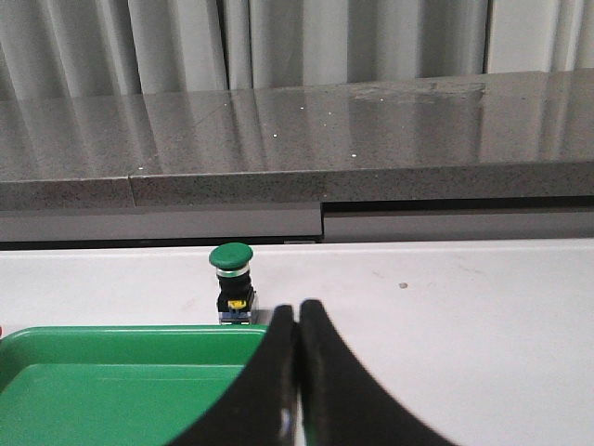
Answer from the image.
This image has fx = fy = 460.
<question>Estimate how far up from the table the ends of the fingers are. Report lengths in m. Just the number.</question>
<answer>0.195</answer>
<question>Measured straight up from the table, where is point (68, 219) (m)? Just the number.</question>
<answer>0.041</answer>
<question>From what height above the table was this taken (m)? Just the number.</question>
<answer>0.272</answer>
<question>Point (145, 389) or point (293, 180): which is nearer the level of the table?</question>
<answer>point (145, 389)</answer>
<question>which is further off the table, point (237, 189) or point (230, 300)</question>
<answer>point (237, 189)</answer>
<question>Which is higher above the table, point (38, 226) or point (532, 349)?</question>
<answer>point (38, 226)</answer>
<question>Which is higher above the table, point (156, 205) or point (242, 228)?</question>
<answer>point (156, 205)</answer>
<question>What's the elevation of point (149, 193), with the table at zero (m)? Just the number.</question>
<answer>0.077</answer>
